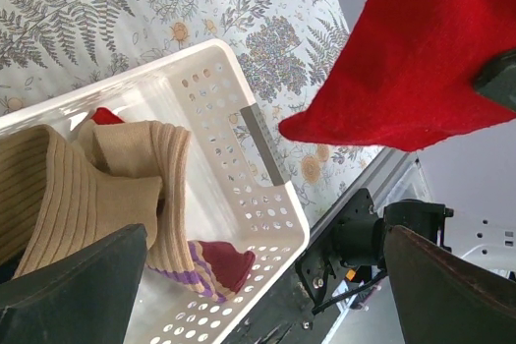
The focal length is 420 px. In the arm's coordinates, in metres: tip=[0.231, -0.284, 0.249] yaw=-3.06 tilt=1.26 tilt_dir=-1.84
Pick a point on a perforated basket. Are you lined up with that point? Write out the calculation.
Perforated basket: at (188, 90)
Going straight down, the gripper lands at: (31, 256)
Error right in the image ≈ 0.109 m
Error up in the image ≈ 0.160 m
Image right, in the arm's axes = (cos(yaw), sin(yaw)) = (cos(-3.06), sin(-3.06)) = (-0.997, -0.082)
Image up, in the arm's axes = (-sin(yaw), cos(yaw)) = (0.082, -0.997)
Move = error right × image right + error up × image up = 0.109 × (-0.997, -0.082) + 0.160 × (0.082, -0.997) = (-0.096, -0.168) m
Goal = tip + move = (0.231, -0.284) + (-0.096, -0.168) = (0.135, -0.452) m
Distance to move = √((-0.096)² + (-0.168)²) = 0.193 m
Lined up (within 0.02 m)? 0.193 ≥ 0.02, so no
